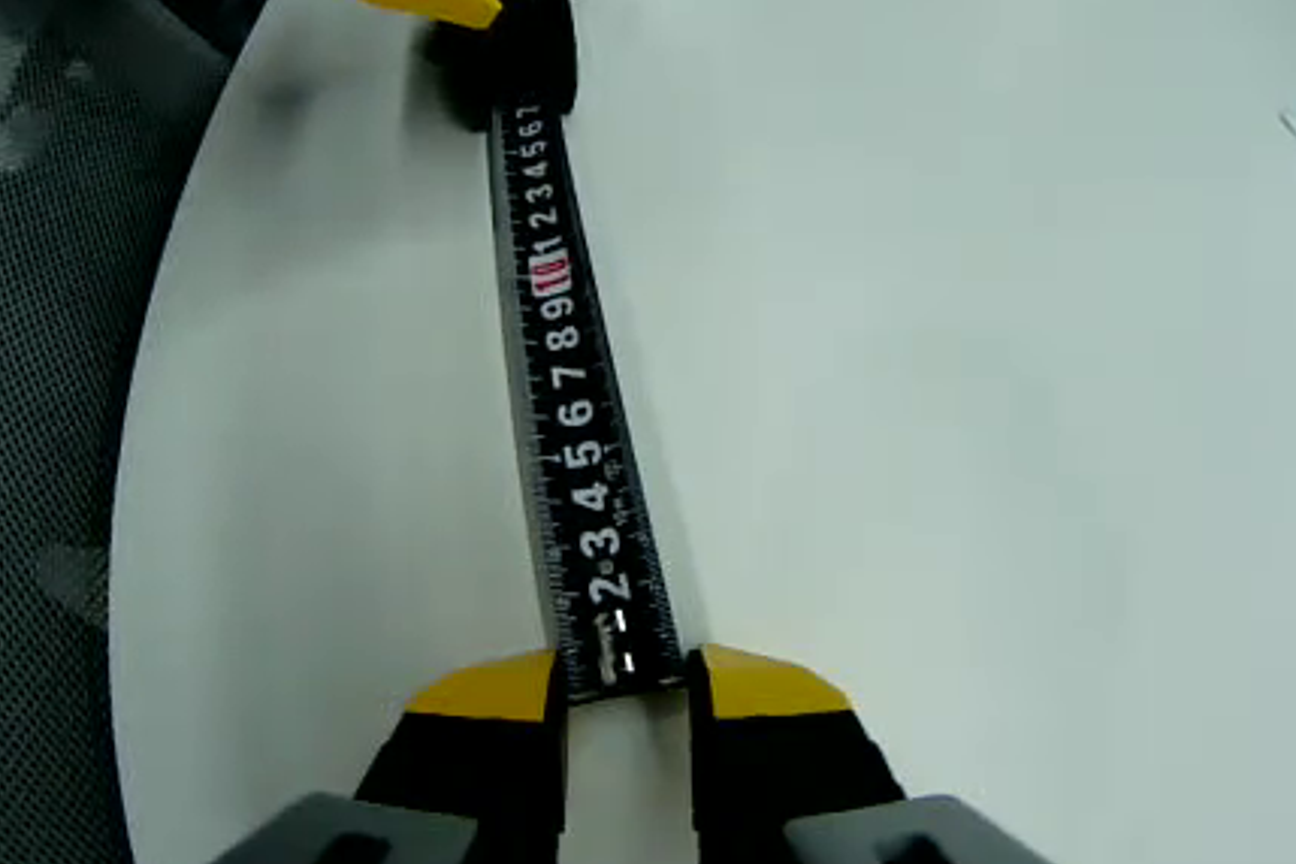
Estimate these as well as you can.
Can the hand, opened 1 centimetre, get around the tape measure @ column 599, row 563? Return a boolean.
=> false
